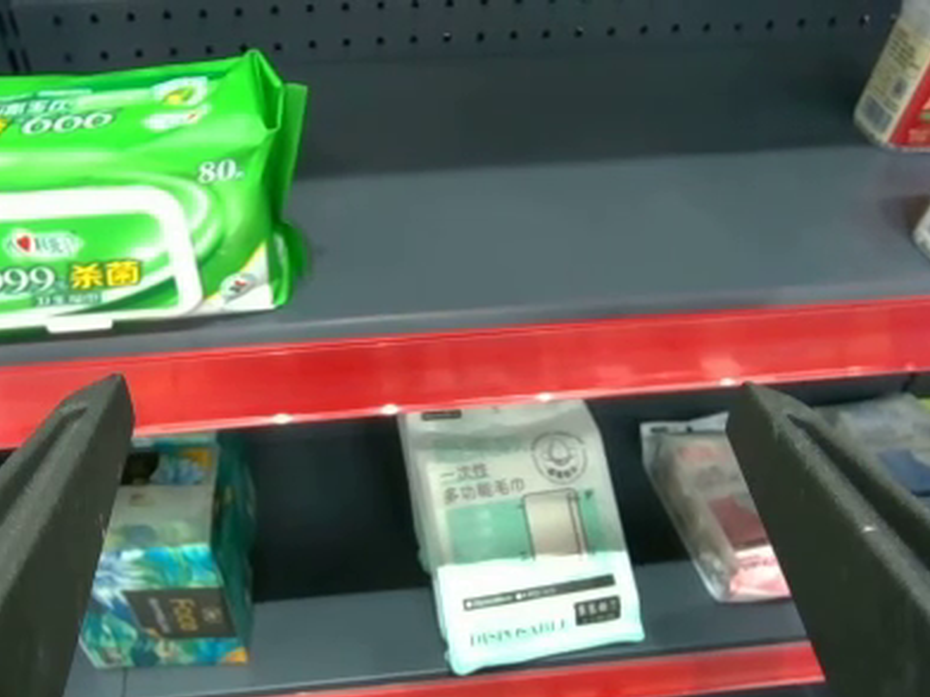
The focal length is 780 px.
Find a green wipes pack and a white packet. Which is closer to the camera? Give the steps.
Green wipes pack: at (46, 177), depth: about 30.1 cm
White packet: at (522, 536), depth: about 68.6 cm
Comparison: 30.1 < 68.6
Closer: green wipes pack
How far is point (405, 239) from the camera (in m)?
0.417
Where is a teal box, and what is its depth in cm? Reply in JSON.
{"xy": [170, 560], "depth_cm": 56.5}
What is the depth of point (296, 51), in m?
0.557
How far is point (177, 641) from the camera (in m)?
0.669
